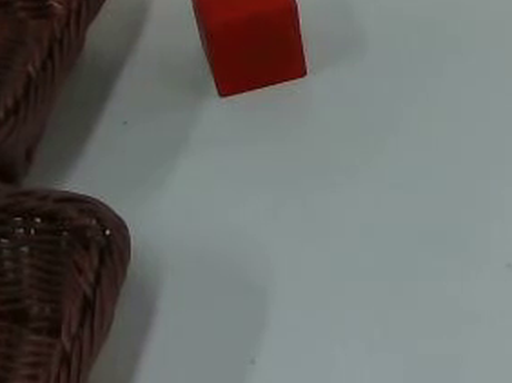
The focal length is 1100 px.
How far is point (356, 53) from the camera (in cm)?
59.7
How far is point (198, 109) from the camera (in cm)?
57.9
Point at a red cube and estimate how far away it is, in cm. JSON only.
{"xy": [244, 0], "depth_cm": 55.6}
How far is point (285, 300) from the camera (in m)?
0.492
